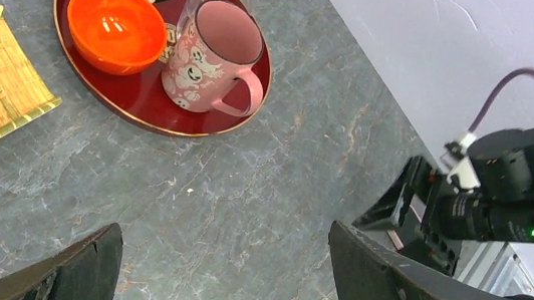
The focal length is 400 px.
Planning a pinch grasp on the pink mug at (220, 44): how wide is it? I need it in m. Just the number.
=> 0.102
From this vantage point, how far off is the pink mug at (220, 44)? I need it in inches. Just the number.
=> 16.8
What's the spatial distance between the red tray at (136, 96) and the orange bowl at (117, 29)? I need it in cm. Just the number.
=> 8.1
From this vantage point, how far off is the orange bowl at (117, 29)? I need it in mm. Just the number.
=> 469
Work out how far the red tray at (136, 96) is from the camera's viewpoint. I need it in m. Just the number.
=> 0.483
